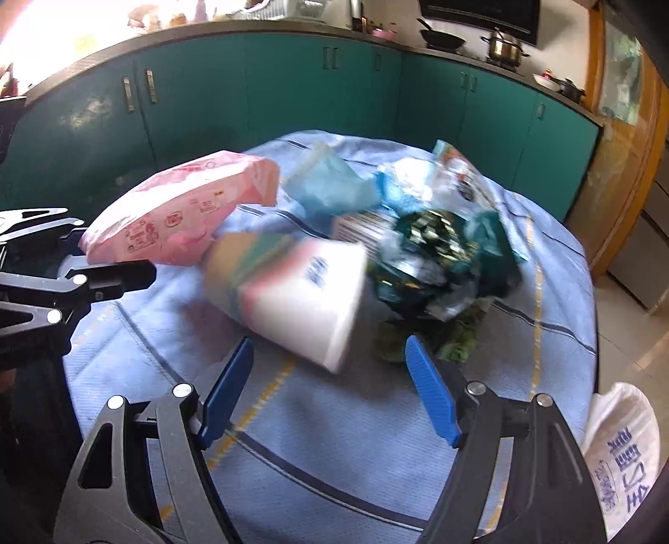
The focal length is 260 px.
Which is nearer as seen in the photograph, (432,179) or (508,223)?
(432,179)

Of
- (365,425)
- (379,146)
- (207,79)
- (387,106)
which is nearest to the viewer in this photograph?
(365,425)

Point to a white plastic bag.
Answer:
(622, 455)

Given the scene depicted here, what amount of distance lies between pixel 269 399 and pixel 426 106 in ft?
5.613

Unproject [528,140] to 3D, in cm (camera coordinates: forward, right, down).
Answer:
(98.7, 113.9, -76.2)

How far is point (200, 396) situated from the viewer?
0.230ft

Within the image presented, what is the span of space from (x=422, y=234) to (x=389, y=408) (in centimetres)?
9.6

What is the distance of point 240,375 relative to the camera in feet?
0.318

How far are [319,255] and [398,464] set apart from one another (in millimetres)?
120

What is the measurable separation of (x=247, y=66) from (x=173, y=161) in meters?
0.354

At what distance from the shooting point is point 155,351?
142mm

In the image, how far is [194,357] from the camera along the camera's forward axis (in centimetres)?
14.2

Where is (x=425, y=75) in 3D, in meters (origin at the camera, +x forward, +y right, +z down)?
(1.128, 0.578, -1.192)

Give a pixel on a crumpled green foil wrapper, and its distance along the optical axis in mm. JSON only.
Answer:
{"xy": [440, 250], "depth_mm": 117}

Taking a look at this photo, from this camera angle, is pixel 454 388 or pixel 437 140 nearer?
pixel 454 388

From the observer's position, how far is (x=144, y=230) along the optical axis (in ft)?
0.350

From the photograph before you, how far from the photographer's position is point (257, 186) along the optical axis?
15.0cm

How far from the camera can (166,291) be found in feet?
0.582

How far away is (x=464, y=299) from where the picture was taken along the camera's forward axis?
0.118 meters
